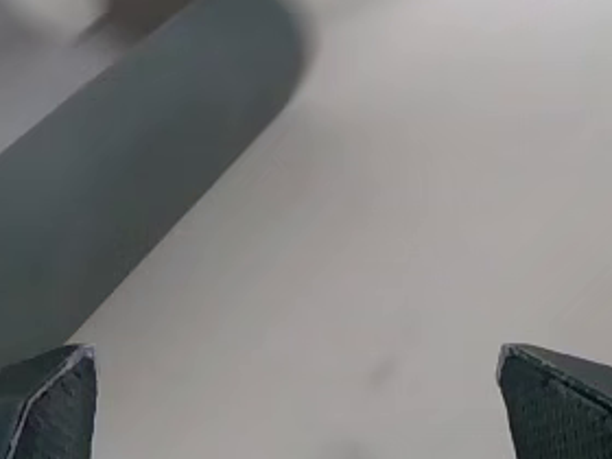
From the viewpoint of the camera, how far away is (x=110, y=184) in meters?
0.156

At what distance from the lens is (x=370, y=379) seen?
14.6cm

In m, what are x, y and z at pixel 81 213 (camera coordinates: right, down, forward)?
(-0.040, -0.003, 0.152)

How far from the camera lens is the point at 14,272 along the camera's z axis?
0.142m

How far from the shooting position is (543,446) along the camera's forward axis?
0.094 metres

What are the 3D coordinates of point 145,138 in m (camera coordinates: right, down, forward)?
(-0.030, -0.017, 0.162)

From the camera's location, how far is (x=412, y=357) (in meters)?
0.149

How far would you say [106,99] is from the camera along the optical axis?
15.5cm

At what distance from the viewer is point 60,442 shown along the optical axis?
0.289 feet

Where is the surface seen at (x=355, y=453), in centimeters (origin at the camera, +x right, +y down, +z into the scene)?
(0.8, 3.6, 13.6)

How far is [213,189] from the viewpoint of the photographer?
0.185 metres

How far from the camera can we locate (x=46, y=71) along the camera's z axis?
21.9 centimetres
